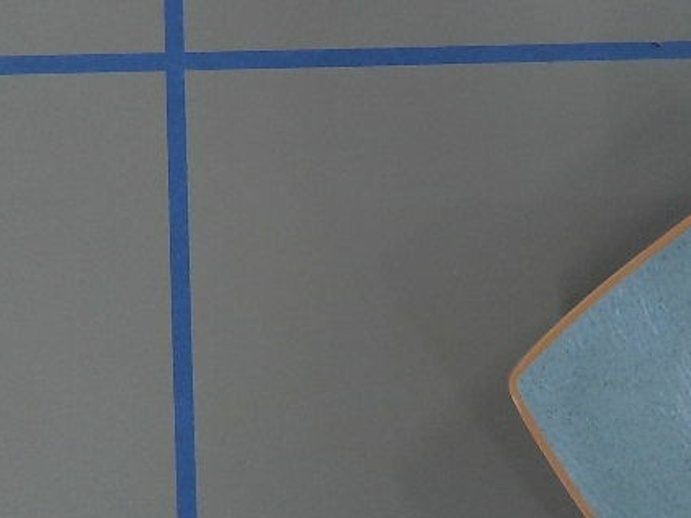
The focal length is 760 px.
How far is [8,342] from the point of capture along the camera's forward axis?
40.3cm

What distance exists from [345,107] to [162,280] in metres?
0.135

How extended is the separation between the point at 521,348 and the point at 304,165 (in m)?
0.154

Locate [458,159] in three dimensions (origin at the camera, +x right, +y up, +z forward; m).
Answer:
(0.062, 0.055, 0.414)

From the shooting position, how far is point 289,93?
0.411 metres

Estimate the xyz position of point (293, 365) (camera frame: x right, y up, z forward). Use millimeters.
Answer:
(-28, -56, 409)

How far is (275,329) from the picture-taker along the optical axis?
0.409 m

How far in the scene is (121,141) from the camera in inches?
16.00

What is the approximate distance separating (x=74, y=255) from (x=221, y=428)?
12.0cm

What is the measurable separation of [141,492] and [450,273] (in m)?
0.198

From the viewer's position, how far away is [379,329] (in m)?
0.411

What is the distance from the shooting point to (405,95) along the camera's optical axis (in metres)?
0.413

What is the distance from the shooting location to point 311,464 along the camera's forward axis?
0.409 m

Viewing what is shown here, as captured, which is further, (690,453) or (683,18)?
(683,18)

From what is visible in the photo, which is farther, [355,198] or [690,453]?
[355,198]

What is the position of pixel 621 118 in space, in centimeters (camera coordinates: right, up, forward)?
(15.5, 7.9, 41.8)

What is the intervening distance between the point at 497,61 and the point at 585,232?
107 mm

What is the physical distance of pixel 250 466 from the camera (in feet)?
1.339

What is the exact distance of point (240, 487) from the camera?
408mm

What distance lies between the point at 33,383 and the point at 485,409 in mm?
238
